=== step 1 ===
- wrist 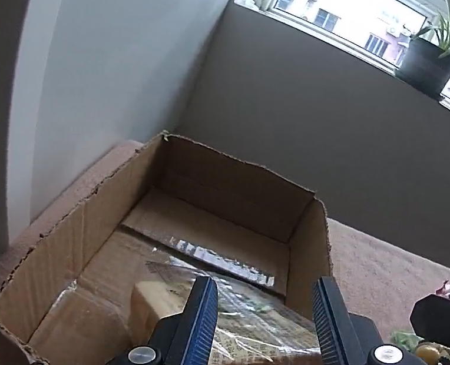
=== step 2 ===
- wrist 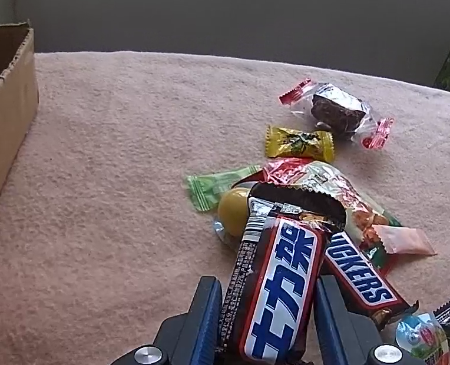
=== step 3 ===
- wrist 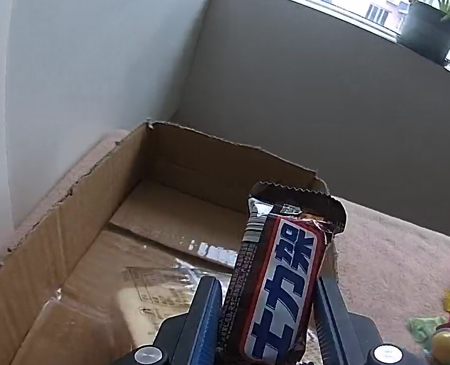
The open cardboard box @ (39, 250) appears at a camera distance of 182 millimeters.
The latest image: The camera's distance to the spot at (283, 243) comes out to 121 millimeters.
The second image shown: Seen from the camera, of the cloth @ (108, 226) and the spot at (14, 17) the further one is the spot at (14, 17).
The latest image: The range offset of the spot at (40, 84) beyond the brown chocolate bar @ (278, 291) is 131 millimeters.
